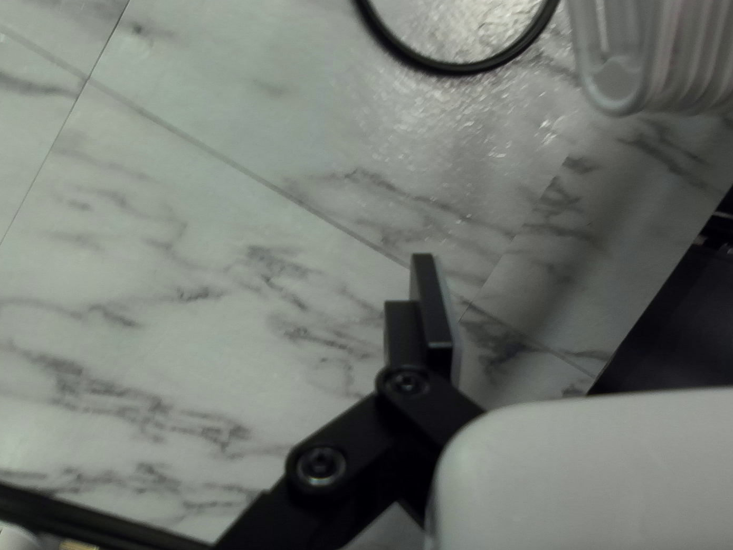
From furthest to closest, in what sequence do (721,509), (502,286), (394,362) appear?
(502,286) → (394,362) → (721,509)

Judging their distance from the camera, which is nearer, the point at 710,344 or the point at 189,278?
the point at 189,278

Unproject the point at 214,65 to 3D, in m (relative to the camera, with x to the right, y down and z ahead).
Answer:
(-0.096, -0.133, 0.355)

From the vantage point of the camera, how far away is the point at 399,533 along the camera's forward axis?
51.0 cm

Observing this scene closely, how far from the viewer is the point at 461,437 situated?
7.6cm

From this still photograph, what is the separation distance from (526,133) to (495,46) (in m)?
0.07

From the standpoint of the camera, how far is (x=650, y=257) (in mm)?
499

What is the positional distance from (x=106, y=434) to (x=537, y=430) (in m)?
0.41

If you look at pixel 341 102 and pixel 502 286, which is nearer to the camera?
pixel 341 102

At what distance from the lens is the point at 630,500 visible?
6.4cm

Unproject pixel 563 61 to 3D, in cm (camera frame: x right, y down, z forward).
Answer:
(14.7, -16.0, 42.3)

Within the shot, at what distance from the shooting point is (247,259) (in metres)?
0.40

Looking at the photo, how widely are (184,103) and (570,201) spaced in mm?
304

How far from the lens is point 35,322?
1.210 ft

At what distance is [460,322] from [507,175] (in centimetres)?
12.3

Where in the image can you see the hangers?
[713, 53]

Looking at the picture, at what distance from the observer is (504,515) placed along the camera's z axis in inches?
2.54

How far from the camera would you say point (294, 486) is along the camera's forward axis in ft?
0.30
